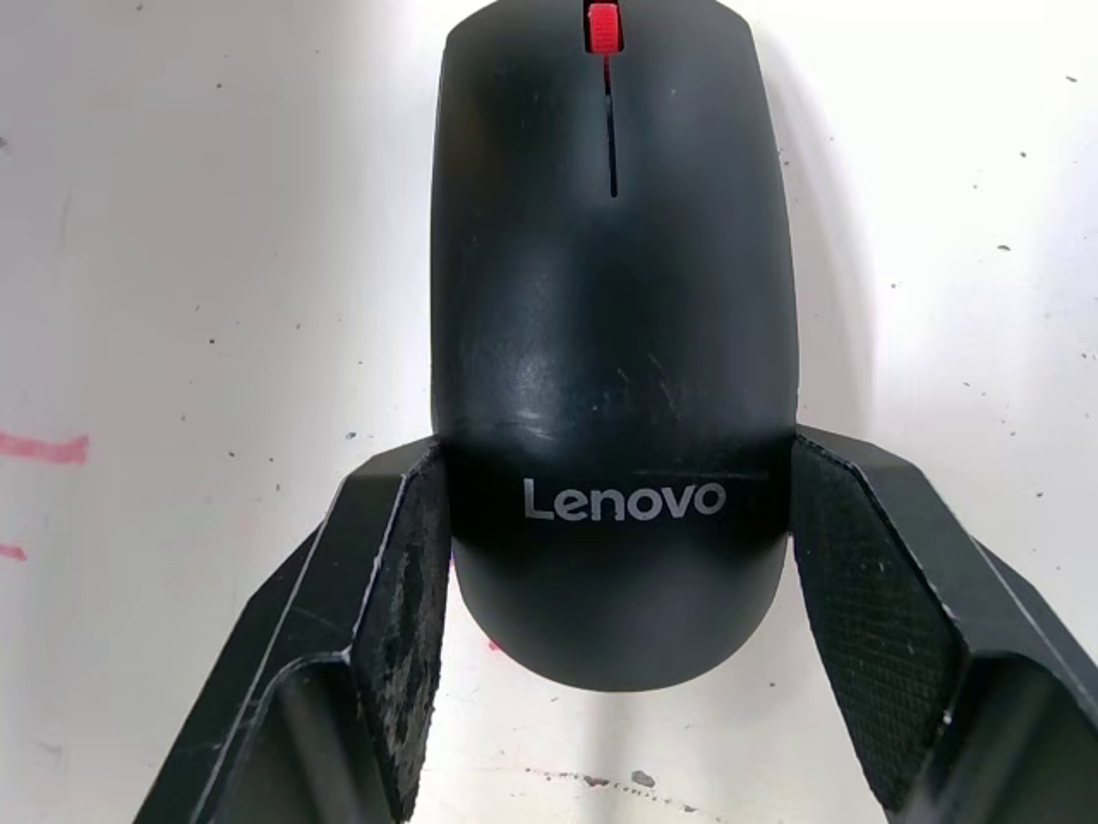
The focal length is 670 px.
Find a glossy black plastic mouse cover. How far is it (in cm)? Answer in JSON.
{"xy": [615, 321], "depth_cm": 8.7}
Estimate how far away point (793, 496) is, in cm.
9.2
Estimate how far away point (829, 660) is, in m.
0.081
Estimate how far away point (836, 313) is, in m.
0.120
